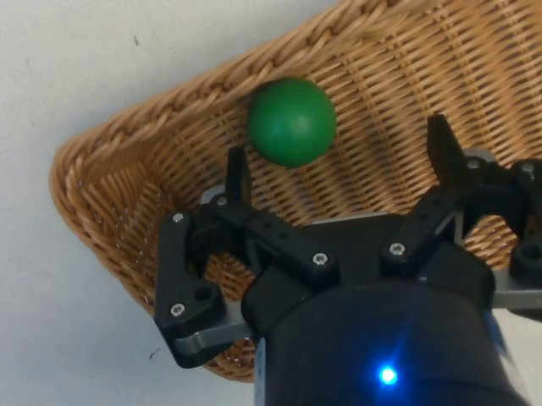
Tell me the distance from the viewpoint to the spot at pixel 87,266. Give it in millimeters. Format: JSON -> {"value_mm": 350}
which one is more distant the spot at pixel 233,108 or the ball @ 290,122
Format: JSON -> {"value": "spot at pixel 233,108"}
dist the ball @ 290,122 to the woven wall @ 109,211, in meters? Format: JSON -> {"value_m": 0.102}
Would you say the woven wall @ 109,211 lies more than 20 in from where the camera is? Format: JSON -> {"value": false}
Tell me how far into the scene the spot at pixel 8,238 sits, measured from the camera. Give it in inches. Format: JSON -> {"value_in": 13.1}
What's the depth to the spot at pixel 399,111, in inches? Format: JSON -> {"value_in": 10.9}
